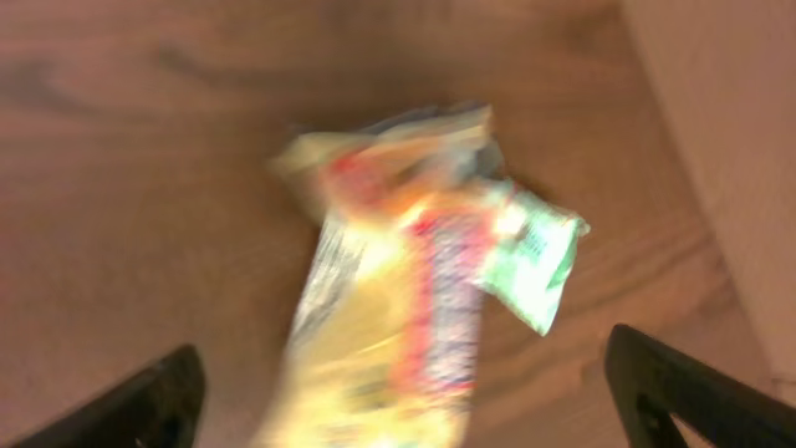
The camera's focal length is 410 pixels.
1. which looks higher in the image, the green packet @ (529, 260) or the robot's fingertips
the green packet @ (529, 260)
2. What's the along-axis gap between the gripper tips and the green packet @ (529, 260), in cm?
about 14.1 cm
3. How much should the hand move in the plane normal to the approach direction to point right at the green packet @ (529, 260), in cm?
right: 8.1 cm, down: 5.1 cm
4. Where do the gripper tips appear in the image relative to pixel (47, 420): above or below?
above
